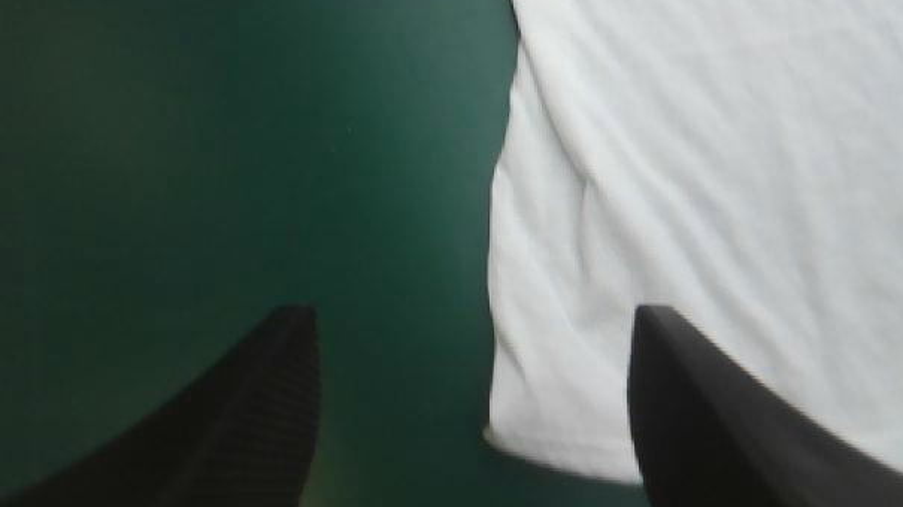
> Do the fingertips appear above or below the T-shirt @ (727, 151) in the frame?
below
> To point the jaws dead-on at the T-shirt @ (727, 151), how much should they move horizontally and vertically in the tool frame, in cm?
12.4 right and 5.0 down
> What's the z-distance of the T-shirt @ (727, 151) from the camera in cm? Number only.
35.8
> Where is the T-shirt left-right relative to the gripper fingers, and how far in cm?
12.4 right
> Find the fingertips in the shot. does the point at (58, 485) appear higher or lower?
lower
